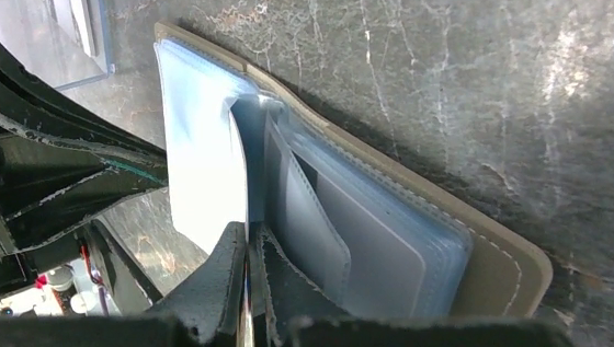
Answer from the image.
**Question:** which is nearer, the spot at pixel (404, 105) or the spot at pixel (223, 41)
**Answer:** The spot at pixel (404, 105).

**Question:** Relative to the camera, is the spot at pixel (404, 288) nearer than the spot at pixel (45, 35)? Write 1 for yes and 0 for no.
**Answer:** 1

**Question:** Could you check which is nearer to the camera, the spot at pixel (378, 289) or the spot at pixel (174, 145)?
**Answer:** The spot at pixel (378, 289).

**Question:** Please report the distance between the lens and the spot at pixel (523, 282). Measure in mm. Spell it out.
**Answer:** Ninety-seven millimetres.

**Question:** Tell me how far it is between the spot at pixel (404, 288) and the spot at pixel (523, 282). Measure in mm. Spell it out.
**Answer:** Twenty-nine millimetres.

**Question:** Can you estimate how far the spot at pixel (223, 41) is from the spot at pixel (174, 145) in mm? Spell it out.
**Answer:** Sixty millimetres.

